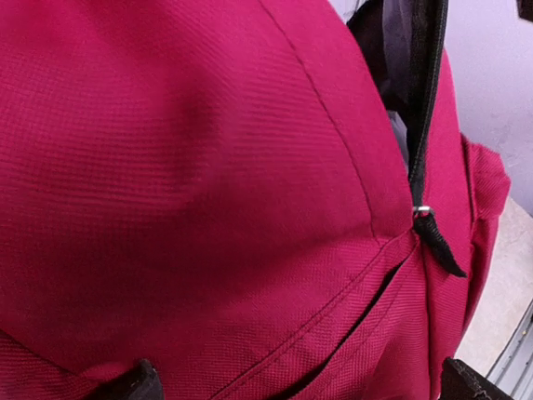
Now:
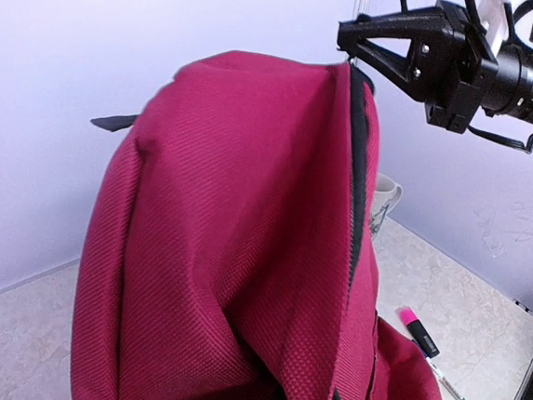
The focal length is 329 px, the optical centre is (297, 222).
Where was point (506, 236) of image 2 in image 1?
[523, 145]
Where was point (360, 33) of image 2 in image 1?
out of view
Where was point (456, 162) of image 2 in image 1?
[475, 62]
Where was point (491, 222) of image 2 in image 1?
[509, 129]
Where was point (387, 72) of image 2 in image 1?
out of view
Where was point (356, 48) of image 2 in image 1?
out of view
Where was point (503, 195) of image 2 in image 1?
[523, 101]
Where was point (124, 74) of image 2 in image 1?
out of view
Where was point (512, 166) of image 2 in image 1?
out of view
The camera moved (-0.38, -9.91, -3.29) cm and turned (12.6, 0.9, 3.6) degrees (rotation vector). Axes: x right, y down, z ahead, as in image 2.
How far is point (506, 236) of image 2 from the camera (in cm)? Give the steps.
Same point in image 1: (523, 145)
Lens distortion: too large to triangulate
Estimated depth ≈ 66.1 cm
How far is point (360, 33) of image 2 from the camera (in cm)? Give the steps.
Same point in image 1: out of view, so can't triangulate
Estimated depth ≈ 18.9 cm
